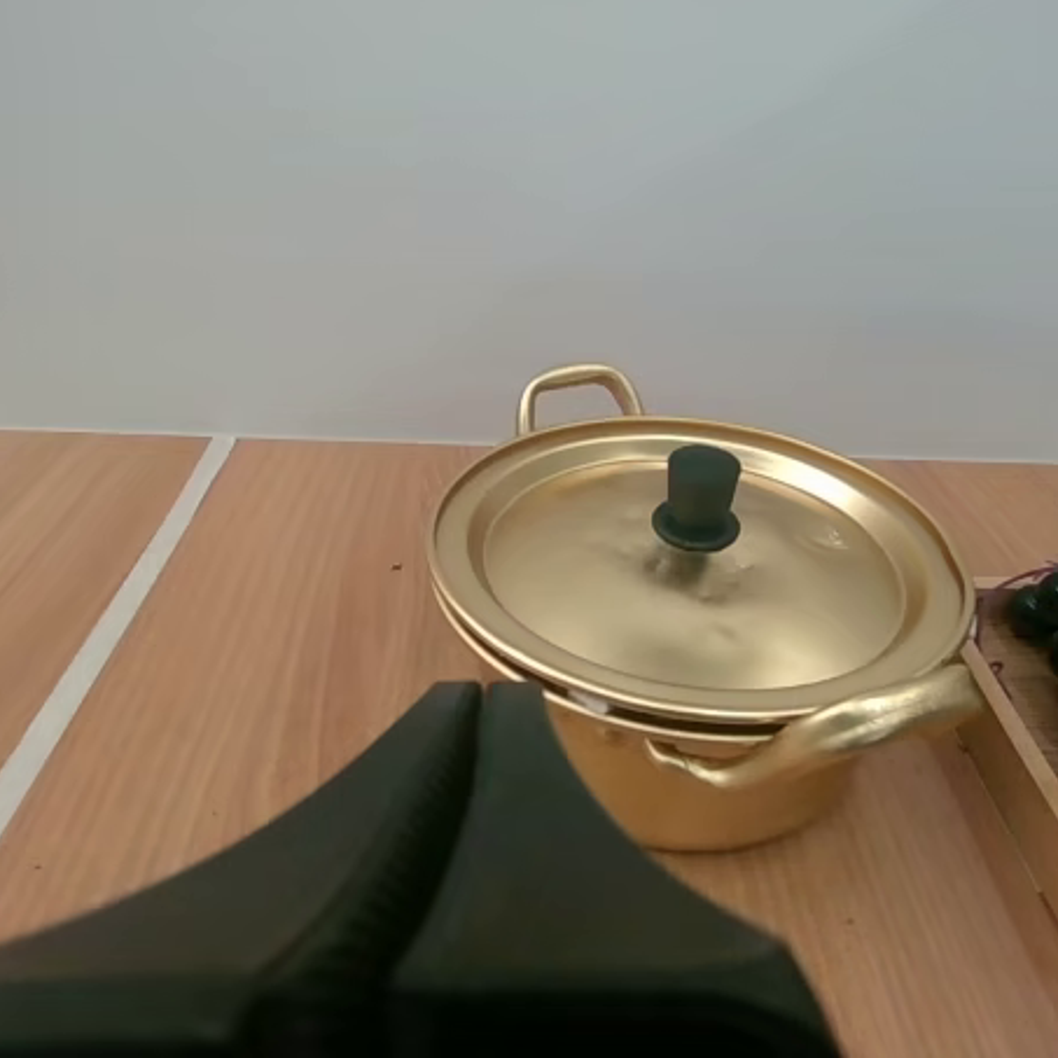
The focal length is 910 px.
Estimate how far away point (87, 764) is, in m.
0.291
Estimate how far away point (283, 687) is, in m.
0.327
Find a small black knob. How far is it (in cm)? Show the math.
Location: (694, 519)
Edge pixels: (695, 444), (695, 550)
Size in the image = 550 - 444 = 106 px
Physical size ~ 3.3 cm
Distance from the camera = focal length * physical size / size in the image = 910 * 3.3 / 106 = 28.3 cm
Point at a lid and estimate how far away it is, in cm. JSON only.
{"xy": [694, 568], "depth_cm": 27.4}
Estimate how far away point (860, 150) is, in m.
0.426
